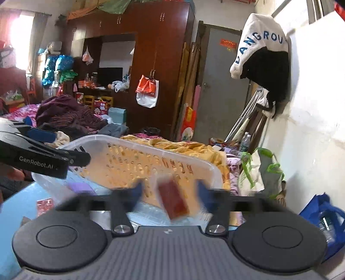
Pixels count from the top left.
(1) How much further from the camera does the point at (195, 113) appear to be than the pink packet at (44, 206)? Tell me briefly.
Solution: About 7.4 ft further away.
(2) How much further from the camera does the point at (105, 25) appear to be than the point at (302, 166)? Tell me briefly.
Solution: About 4.8 ft further away.
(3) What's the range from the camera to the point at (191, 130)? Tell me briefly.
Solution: Roughly 8.4 ft.
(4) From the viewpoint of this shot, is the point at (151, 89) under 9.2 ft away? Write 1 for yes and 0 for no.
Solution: 1
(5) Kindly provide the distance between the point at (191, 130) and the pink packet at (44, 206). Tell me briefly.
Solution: Straight line: 8.0 ft.
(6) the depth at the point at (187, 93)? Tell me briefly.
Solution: Somewhere near 8.2 ft.
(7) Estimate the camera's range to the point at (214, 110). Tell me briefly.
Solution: 8.2 ft from the camera.
